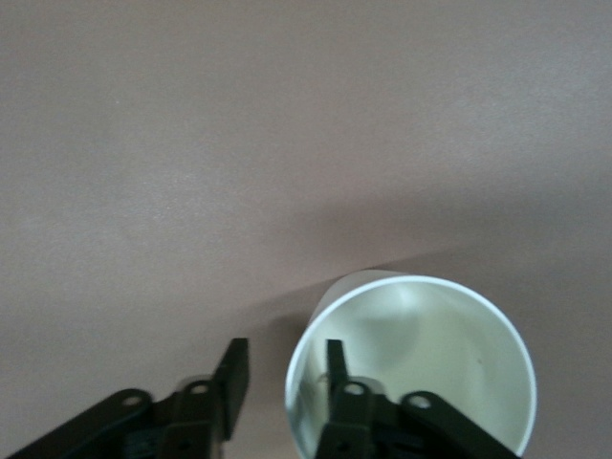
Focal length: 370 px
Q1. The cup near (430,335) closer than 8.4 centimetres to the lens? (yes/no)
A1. no

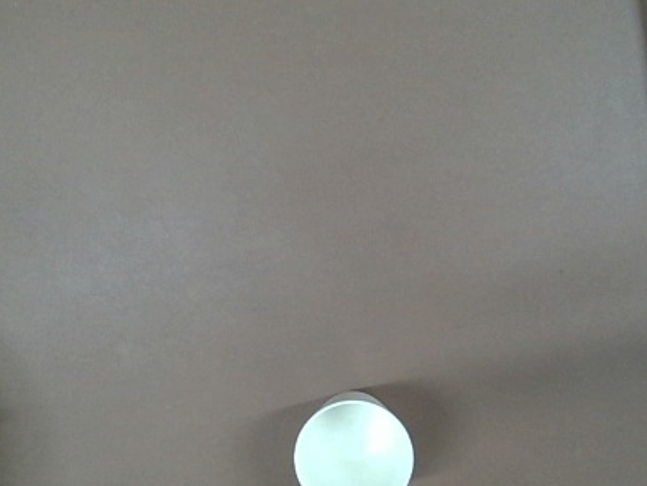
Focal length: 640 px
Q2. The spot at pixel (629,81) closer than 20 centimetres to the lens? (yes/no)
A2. no

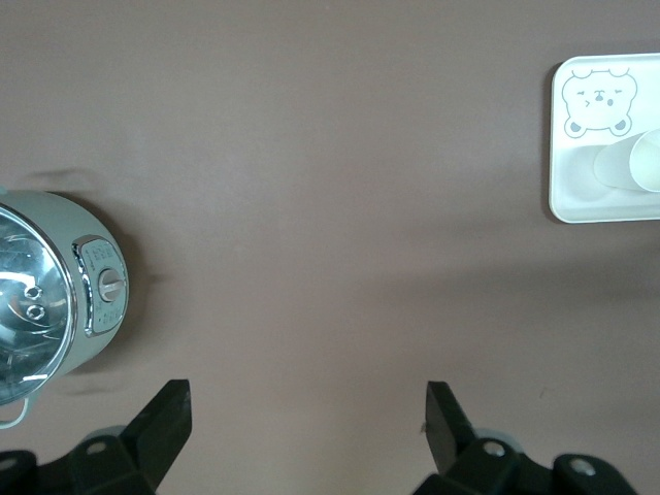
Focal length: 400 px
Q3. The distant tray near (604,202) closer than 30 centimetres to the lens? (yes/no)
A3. no

